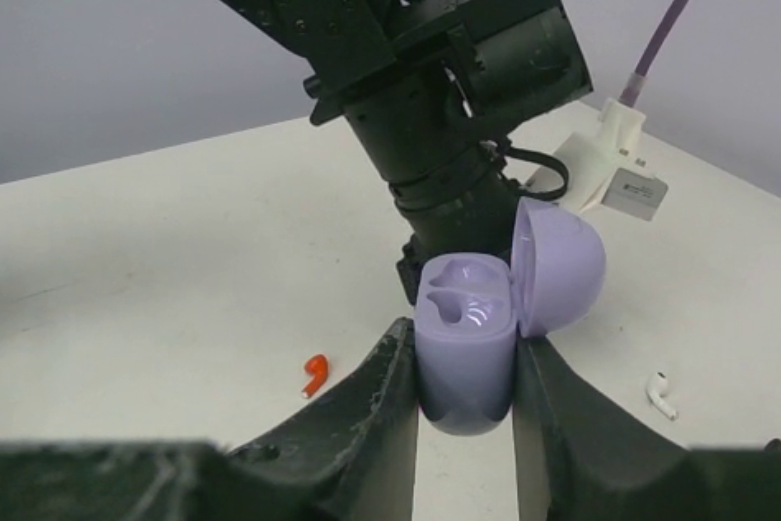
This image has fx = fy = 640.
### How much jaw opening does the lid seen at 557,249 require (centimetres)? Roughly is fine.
Close to 2 cm.

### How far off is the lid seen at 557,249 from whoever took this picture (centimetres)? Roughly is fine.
Roughly 12 cm from the viewpoint.

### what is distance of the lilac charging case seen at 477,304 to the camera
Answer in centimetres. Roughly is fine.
Around 12 cm.

